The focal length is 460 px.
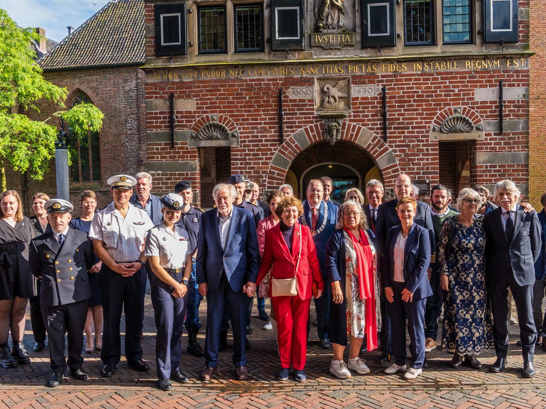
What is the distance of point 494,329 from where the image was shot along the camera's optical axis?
4701 mm

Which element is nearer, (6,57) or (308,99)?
(308,99)

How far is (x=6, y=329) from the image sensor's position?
5.11 meters

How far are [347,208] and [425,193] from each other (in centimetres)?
618

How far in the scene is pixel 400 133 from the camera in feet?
33.5

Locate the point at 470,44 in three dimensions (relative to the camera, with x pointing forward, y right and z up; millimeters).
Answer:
(9925, 4327, 3502)

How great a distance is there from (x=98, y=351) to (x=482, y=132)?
342 inches

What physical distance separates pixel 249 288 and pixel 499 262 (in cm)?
253

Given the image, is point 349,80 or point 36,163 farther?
point 36,163

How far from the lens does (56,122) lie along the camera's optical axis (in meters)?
23.1

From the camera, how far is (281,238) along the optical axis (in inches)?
177

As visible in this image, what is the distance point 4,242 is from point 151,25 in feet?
23.8

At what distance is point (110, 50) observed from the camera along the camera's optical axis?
74.2 ft

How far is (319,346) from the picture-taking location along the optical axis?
5550 millimetres

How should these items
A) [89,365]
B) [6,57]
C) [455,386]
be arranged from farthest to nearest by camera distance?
1. [6,57]
2. [89,365]
3. [455,386]

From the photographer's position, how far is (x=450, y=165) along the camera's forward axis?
12273 millimetres

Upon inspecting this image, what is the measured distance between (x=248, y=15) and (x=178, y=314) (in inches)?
321

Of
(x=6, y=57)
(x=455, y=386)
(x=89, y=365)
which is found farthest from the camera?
(x=6, y=57)

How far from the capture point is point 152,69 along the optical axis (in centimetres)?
1062

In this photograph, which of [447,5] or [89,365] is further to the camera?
[447,5]

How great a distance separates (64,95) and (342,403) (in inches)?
873

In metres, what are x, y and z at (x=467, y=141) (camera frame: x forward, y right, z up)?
(10.83, 4.65, 1.51)

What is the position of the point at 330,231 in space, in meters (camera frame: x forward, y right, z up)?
(5.65, 0.71, -0.33)
